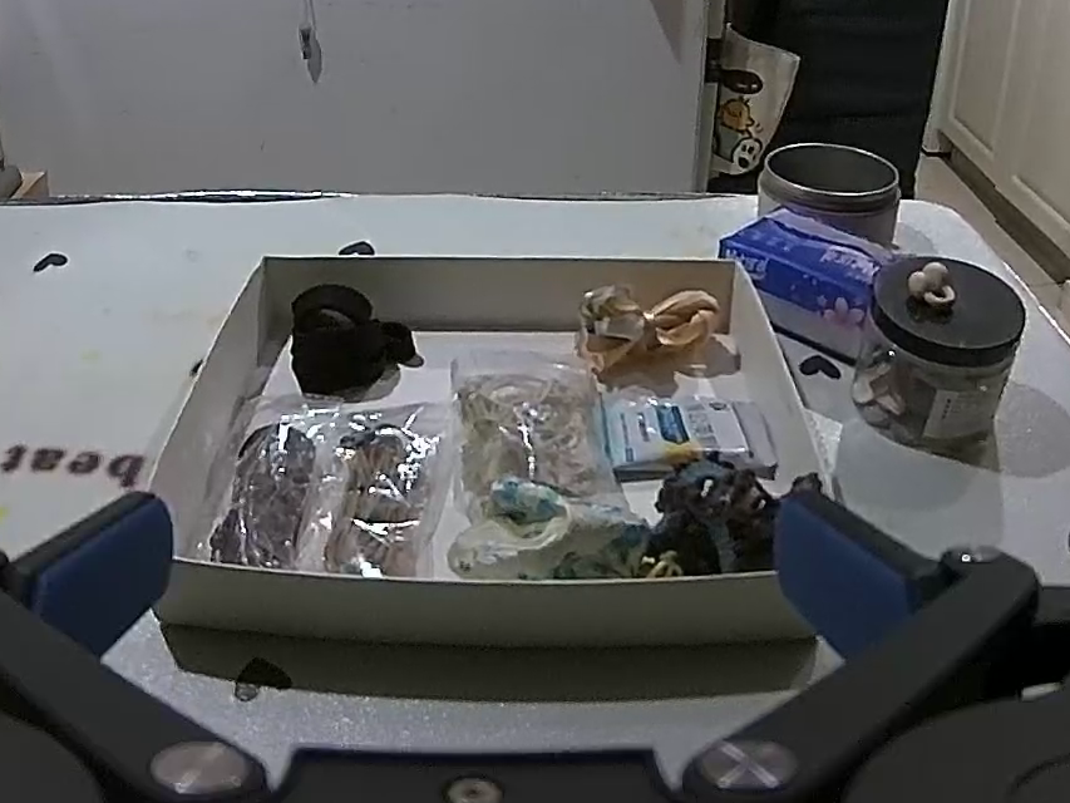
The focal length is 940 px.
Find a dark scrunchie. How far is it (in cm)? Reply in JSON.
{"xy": [714, 502], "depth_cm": 40.3}
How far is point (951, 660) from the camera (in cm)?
6.6
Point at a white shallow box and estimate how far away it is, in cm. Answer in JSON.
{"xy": [463, 612], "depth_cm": 38.6}
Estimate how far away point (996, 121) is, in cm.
237.0
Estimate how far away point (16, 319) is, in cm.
65.2
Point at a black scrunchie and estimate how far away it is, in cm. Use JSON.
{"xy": [344, 336], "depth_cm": 56.9}
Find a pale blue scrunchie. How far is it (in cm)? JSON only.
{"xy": [538, 527], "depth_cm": 41.7}
